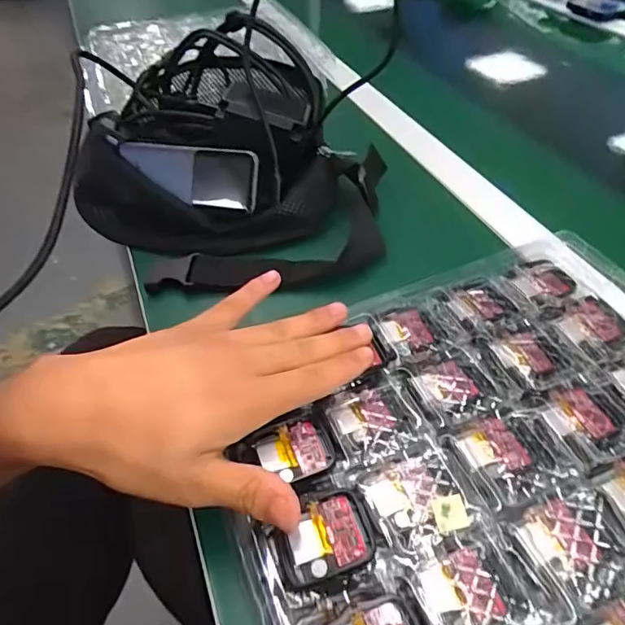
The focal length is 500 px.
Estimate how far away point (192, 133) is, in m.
0.40
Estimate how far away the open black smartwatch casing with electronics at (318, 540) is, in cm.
24.0
